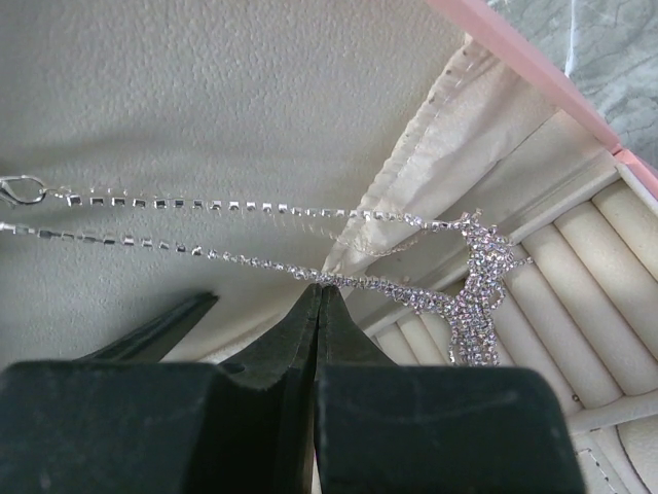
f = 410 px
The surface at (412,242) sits 13.4 centimetres from the camera.
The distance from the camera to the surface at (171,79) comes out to 7.7 centimetres.
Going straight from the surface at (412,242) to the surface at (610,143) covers 6.5 centimetres.
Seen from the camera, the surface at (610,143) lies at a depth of 11.8 centimetres.
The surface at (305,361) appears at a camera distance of 7.8 centimetres.
